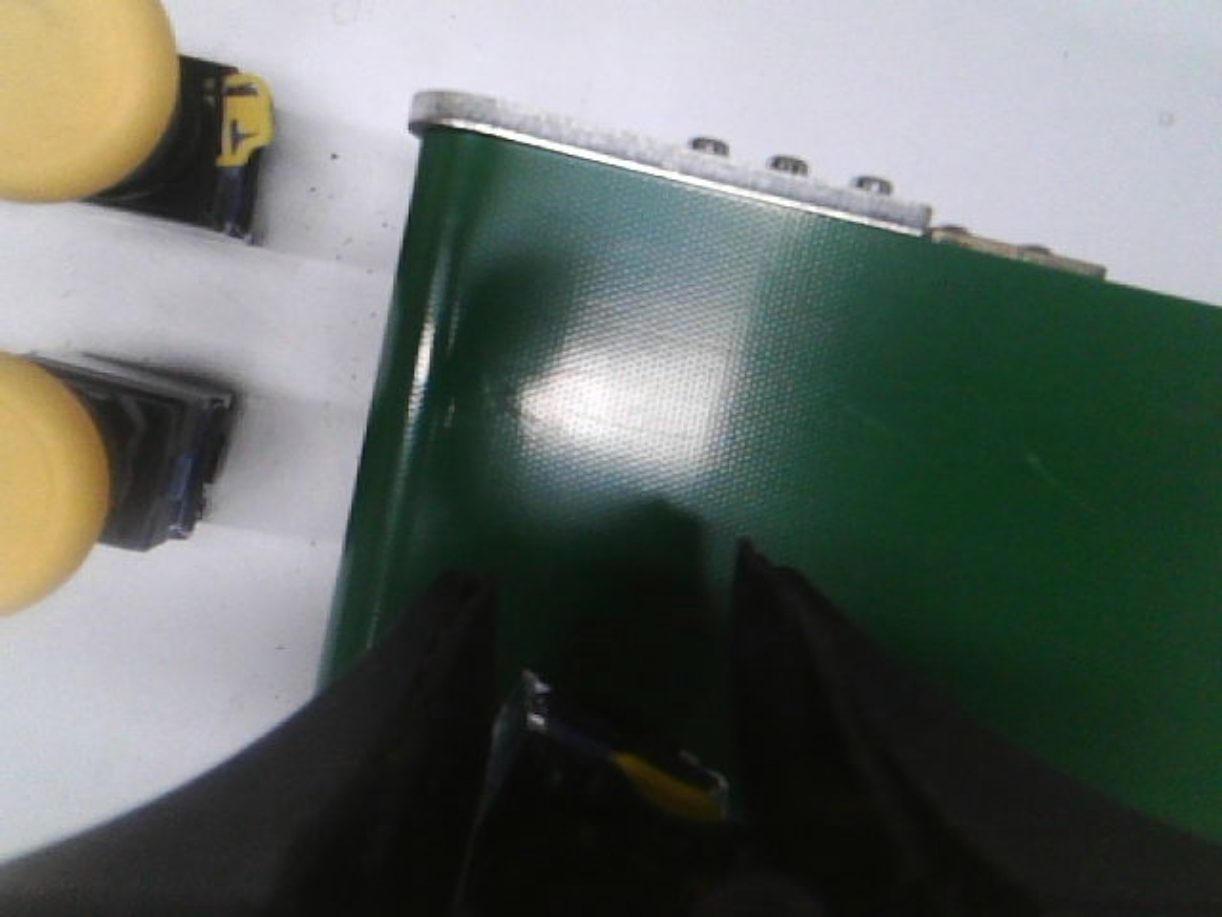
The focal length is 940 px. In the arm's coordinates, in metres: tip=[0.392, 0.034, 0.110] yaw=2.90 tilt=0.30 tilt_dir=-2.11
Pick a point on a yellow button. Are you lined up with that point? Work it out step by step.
Yellow button: at (52, 453)
Going straight down, the gripper lands at: (587, 619)
Gap right in the picture ~ -0.074 m
Gap up in the picture ~ 0.025 m
Picture right, in the arm's axes = (cos(yaw), sin(yaw)) = (cos(2.90), sin(2.90)) = (-0.971, 0.239)
Picture up, in the arm's axes = (-sin(yaw), cos(yaw)) = (-0.239, -0.971)
Move = gap right * picture right + gap up * picture up = -0.074 * (-0.971, 0.239) + 0.025 * (-0.239, -0.971) = (0.066, -0.042) m
Goal = tip + move = (0.392, 0.034) + (0.066, -0.042) = (0.458, -0.008) m
Length of the move = sqrt(0.066**2 + (-0.042)**2) = 0.078 m
Lined up (within 0.02 m)? 0.078 >= 0.02, so no
